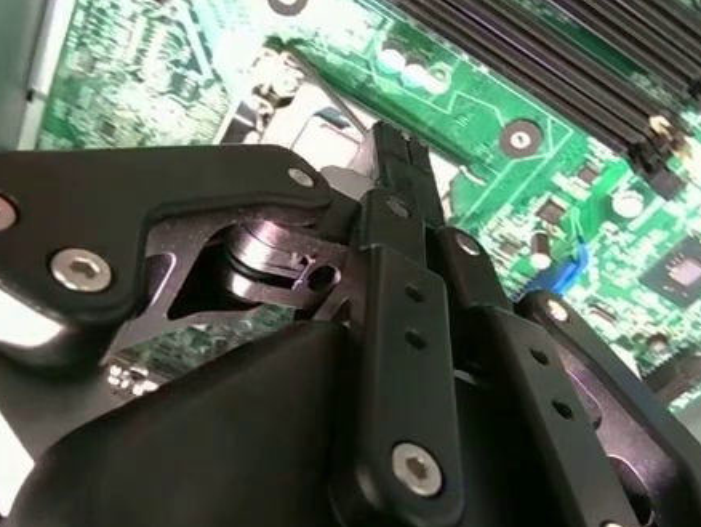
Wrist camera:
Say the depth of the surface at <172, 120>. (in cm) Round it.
19
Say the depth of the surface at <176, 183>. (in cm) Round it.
10
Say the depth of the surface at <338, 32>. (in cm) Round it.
17
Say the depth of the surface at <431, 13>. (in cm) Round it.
16
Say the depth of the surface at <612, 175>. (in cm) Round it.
19
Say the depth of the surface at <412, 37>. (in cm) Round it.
17
